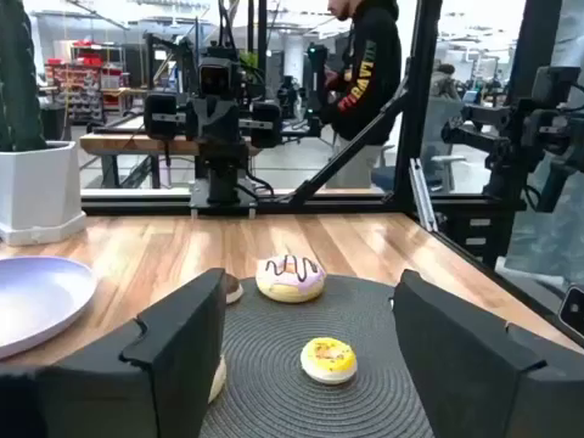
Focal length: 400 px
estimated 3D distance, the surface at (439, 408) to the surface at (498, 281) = 53.0 cm
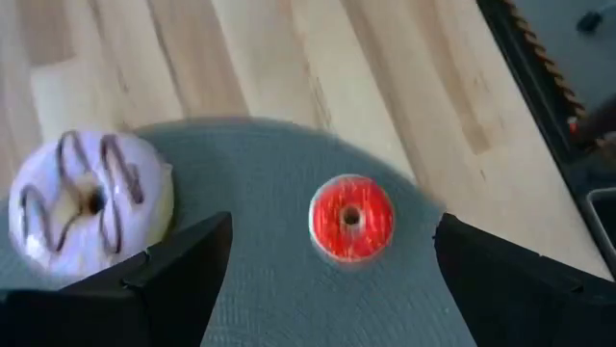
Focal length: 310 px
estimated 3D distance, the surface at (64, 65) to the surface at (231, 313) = 21.0 cm
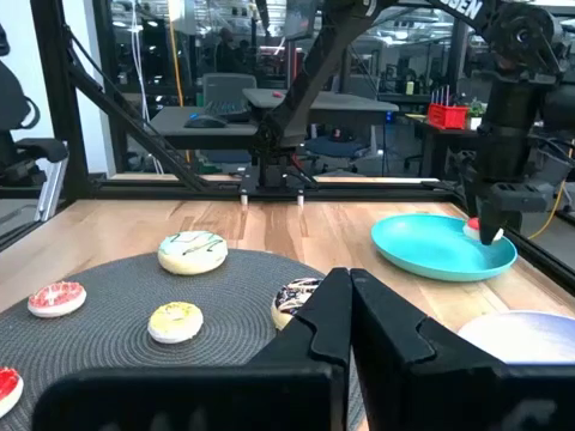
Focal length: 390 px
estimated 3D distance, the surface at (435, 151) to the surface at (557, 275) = 237.1 cm
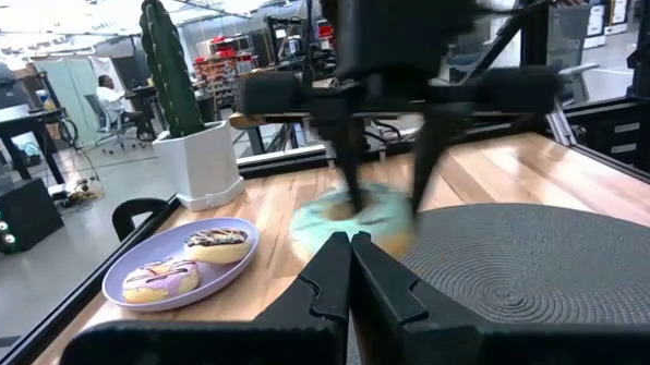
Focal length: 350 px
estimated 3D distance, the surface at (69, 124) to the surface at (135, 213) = 399.8 cm
